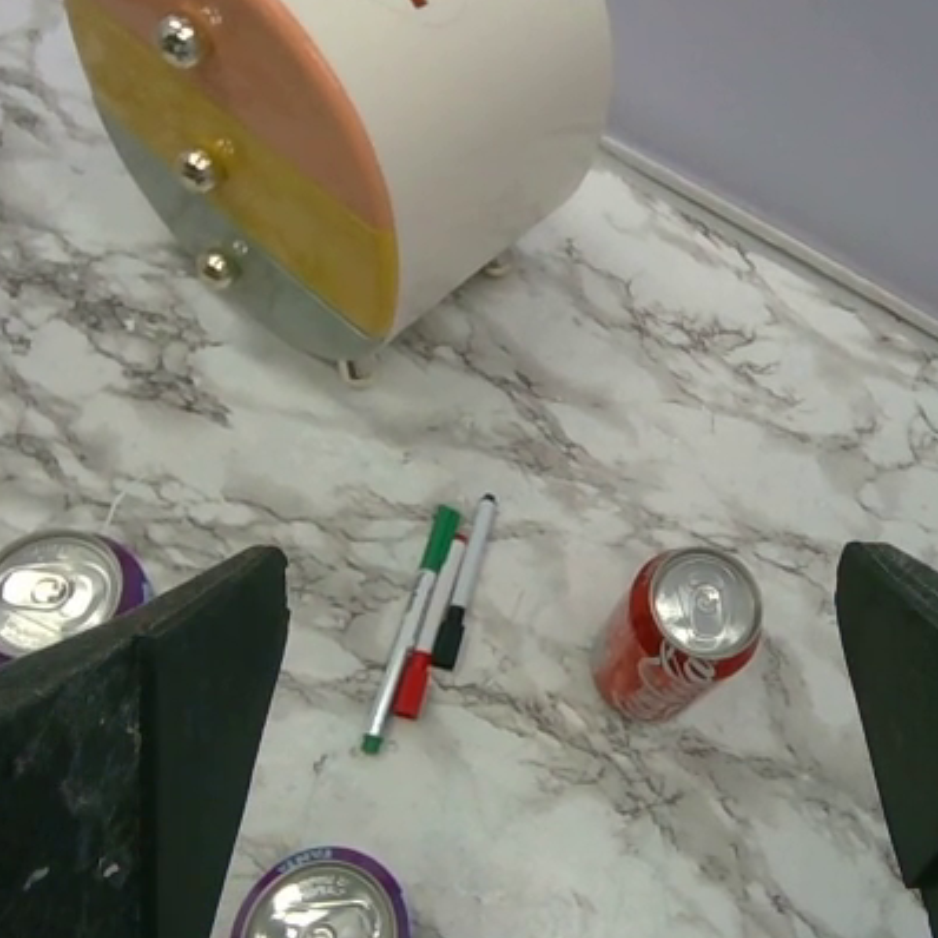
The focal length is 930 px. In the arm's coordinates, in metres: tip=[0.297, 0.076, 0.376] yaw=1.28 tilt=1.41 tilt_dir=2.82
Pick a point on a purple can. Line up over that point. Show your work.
Purple can: pixel (321, 925)
Going straight down, the gripper lands at: (426, 848)
Offset right in the image ≈ -0.041 m
Offset up in the image ≈ -0.040 m
Image right, in the arm's axes = (cos(yaw), sin(yaw)) = (cos(1.28), sin(1.28)) = (0.287, 0.958)
Image up, in the arm's axes = (-sin(yaw), cos(yaw)) = (-0.958, 0.287)
Move = offset right × image right + offset up × image up = -0.041 × (0.287, 0.958) + (-0.040) × (-0.958, 0.287) = (0.027, -0.051) m
New position = tip + move = (0.297, 0.076) + (0.027, -0.051) = (0.324, 0.025) m
Distance to move = √(0.027² + (-0.051)²) = 0.058 m
Lined up before the move (within 0.02 m)? 0.058 ≥ 0.02, so no
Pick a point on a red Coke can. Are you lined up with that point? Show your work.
Red Coke can: pixel (682, 630)
Going straight down, the gripper lands at: (426, 848)
Offset right in the image ≈ 0.099 m
Offset up in the image ≈ 0.078 m
Image right, in the arm's axes = (cos(yaw), sin(yaw)) = (cos(1.28), sin(1.28)) = (0.287, 0.958)
Image up, in the arm's axes = (-sin(yaw), cos(yaw)) = (-0.958, 0.287)
Move = offset right × image right + offset up × image up = 0.099 × (0.287, 0.958) + 0.078 × (-0.958, 0.287) = (-0.046, 0.117) m
New position = tip + move = (0.297, 0.076) + (-0.046, 0.117) = (0.251, 0.193) m
Distance to move = √((-0.046)² + 0.117²) = 0.126 m
Lined up (within 0.02 m)? 0.126 ≥ 0.02, so no
